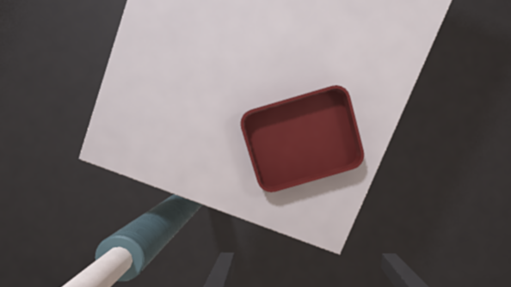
Operator: Should you shift left or right to be lined up with the spot at pixel column 178, row 14?
Robot: left
Operator: how far r the fingers from the tray at column 303, row 138
Measure in mm. No need to be exact. Spell it out.
Robot: two hundred ninety-five millimetres
Operator: Hey, is the spot at pixel column 352, row 17 within 200 millimetres of your fingertips right now?
Robot: nope
Operator: How far is the fingertip position from the spot at pixel column 320, row 226 (mm)? No need to be exact. Spell it out.
Robot: three hundred eleven millimetres
Operator: From the tips of the fingers, how far forward along the approach axis is the spot at pixel column 178, row 14 (mm)? No need to be exact. Spell it out.
Robot: two hundred ninety-three millimetres
